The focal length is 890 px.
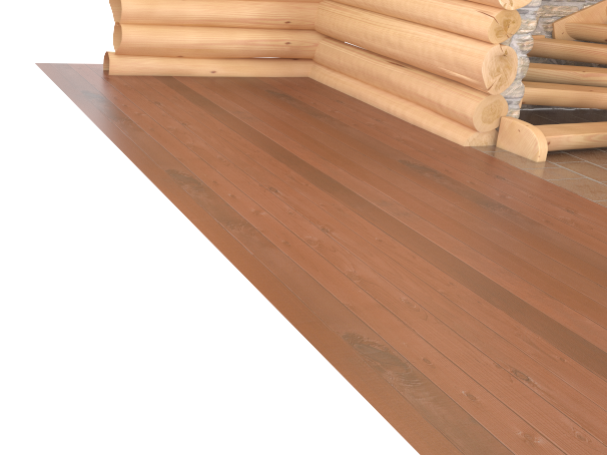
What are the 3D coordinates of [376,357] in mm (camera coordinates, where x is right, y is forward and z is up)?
(320, 3908, -572)

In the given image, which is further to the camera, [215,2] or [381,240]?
[215,2]

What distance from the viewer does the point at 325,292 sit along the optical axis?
453cm

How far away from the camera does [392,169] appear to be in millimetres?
6866

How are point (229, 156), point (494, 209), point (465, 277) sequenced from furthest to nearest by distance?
1. point (229, 156)
2. point (494, 209)
3. point (465, 277)

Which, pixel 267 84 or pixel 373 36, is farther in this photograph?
pixel 267 84

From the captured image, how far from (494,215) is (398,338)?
216cm

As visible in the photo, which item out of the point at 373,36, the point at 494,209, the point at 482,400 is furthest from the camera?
the point at 373,36

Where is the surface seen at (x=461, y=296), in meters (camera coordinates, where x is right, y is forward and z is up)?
(0.82, 4.65, -0.36)

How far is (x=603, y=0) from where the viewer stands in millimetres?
9577

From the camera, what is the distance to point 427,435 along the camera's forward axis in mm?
3348

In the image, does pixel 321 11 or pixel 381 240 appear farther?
pixel 321 11

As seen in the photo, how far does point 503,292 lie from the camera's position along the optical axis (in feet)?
15.6

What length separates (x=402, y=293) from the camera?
4.62 metres

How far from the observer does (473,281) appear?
4.87 meters

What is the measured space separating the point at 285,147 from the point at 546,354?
3.56 m

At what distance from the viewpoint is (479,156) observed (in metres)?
7.51

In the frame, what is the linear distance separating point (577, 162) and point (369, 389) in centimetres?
465

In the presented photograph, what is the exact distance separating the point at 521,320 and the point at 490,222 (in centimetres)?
151

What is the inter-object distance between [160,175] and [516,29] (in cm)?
338

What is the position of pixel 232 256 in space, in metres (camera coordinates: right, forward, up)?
(-0.39, 4.88, -0.16)

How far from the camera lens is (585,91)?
832cm

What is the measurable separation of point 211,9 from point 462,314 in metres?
6.10
